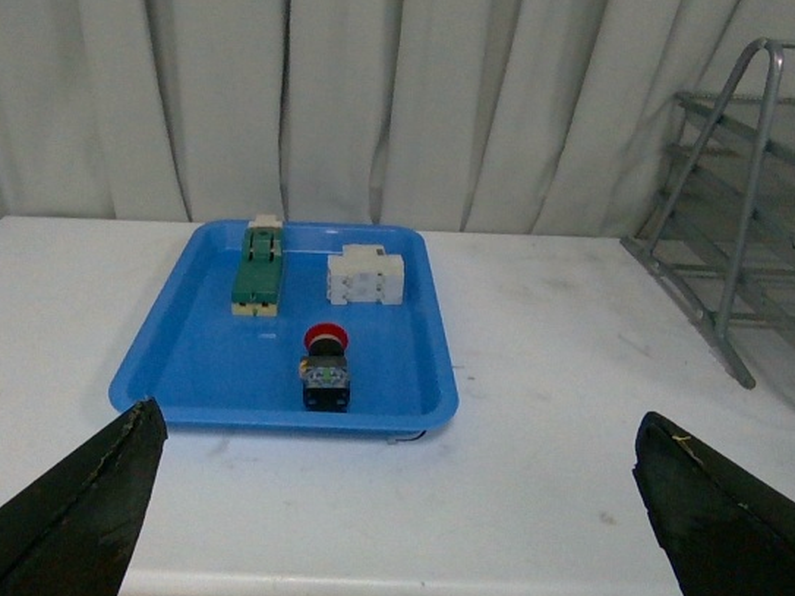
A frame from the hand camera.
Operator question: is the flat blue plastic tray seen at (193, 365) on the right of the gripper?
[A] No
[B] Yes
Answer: A
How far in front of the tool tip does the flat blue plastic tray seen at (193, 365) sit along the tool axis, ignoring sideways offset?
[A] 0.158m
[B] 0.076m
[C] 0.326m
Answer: C
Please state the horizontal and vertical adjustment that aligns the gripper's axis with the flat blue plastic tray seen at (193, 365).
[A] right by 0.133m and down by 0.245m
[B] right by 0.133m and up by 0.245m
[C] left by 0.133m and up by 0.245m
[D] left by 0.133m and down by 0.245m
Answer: D
